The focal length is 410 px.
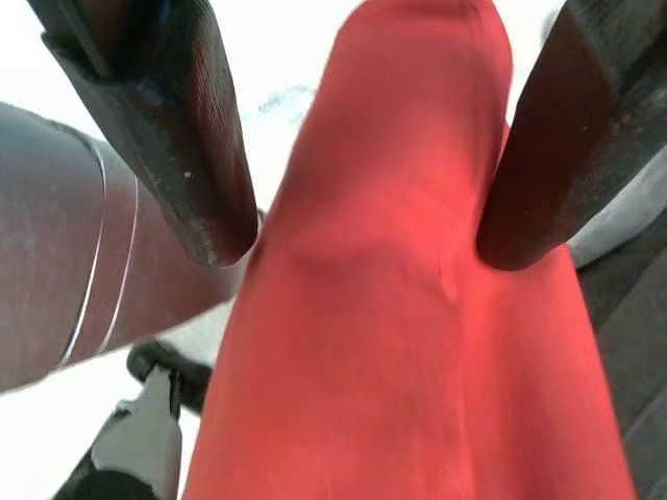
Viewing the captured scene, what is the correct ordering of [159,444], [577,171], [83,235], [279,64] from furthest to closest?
[279,64]
[159,444]
[83,235]
[577,171]

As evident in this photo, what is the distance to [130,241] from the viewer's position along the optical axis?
5.45 inches

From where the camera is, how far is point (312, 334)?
0.242 feet

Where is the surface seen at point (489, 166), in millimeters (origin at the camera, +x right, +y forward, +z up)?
(33, 89, 19)

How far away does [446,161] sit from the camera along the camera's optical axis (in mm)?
85

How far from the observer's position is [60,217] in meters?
0.114

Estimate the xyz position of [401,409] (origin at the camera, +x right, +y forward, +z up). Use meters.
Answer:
(0.011, 0.069, -0.026)

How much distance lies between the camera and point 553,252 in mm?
95

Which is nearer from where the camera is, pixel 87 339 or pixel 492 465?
pixel 492 465

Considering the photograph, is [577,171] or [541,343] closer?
[577,171]

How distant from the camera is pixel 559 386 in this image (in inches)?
3.37

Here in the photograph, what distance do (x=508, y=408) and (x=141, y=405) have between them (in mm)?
499

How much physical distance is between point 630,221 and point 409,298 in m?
0.603

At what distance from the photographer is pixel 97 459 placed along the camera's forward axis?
14.40 inches

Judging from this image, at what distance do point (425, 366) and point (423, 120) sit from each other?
0.050 metres

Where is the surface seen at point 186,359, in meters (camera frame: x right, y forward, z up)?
(-0.237, 0.644, -0.166)

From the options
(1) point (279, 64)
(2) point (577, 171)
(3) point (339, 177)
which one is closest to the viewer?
(2) point (577, 171)

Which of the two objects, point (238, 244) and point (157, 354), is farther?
point (157, 354)

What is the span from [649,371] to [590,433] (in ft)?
1.281

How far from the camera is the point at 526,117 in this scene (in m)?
0.071

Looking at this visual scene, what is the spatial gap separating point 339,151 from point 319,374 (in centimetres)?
4.5

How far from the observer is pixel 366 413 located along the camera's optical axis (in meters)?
0.067
